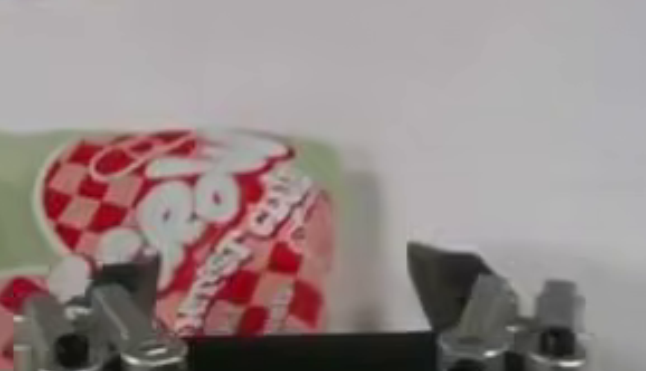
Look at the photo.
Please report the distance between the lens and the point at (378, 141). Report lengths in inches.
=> ~13.1 inches
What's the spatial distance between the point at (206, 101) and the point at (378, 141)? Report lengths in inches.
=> ~4.1 inches
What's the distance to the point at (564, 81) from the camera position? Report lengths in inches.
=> ~13.3 inches
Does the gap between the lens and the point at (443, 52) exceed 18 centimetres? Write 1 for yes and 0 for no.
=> 1
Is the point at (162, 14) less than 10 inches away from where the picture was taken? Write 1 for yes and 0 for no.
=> 0
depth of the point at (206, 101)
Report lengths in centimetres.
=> ~38.6 centimetres
